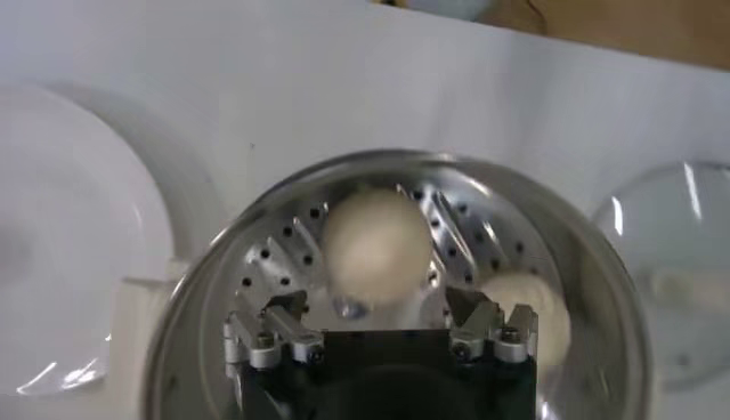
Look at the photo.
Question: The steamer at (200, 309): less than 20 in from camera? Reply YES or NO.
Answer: YES.

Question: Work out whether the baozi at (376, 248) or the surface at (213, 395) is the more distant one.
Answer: The surface at (213, 395).

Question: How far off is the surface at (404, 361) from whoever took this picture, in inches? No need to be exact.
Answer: Roughly 6 in.

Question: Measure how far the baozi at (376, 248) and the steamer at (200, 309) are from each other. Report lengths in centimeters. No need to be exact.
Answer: Roughly 13 cm.

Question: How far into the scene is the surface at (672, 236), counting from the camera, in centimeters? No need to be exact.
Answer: Roughly 45 cm.

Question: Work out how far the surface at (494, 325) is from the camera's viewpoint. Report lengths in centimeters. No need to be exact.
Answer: Roughly 16 cm.

